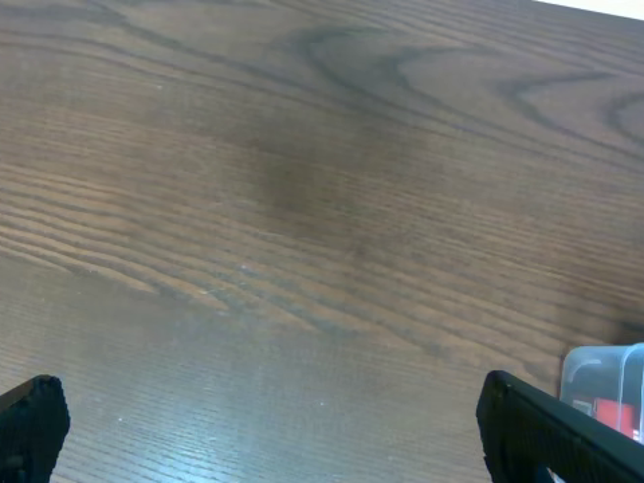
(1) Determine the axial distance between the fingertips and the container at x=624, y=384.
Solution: 153 mm.
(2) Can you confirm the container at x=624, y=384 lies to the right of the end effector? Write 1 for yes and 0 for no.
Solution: 1
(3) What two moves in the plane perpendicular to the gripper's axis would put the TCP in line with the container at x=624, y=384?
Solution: 250 mm right / 146 mm down.
